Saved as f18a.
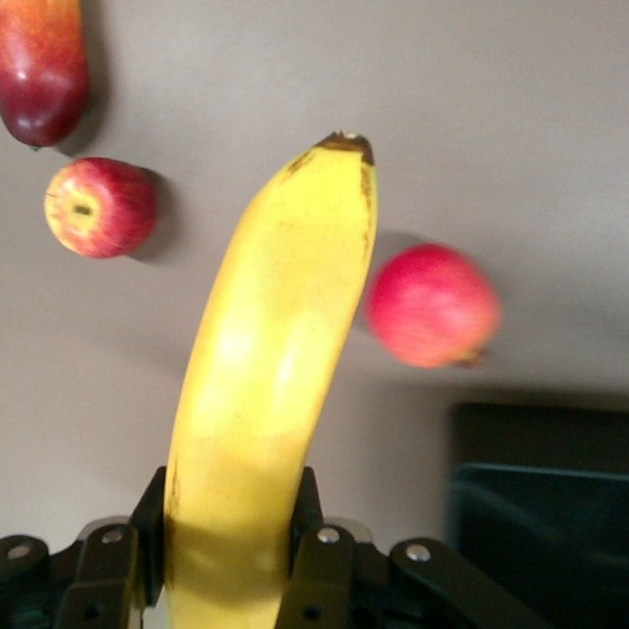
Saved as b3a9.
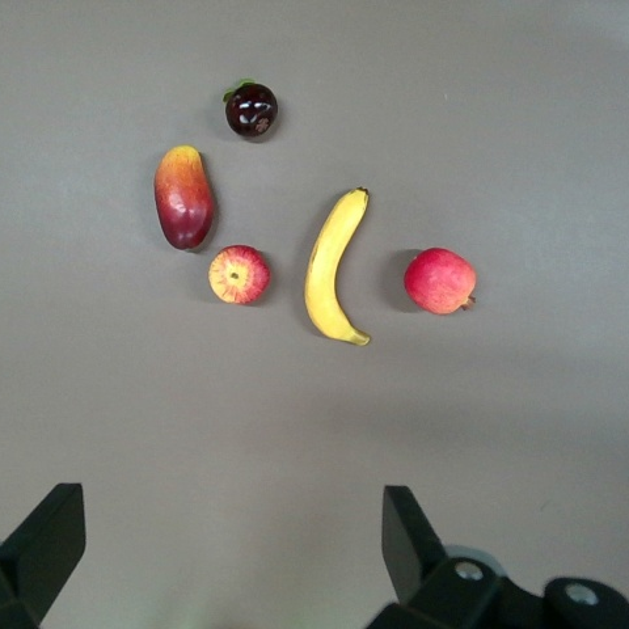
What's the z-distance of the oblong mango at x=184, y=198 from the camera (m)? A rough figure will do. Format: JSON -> {"estimate_m": 0.59}
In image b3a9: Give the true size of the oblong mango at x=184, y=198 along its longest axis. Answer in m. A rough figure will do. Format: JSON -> {"estimate_m": 0.12}
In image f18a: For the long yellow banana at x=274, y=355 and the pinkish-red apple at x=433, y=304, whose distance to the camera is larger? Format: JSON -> {"estimate": "pinkish-red apple"}
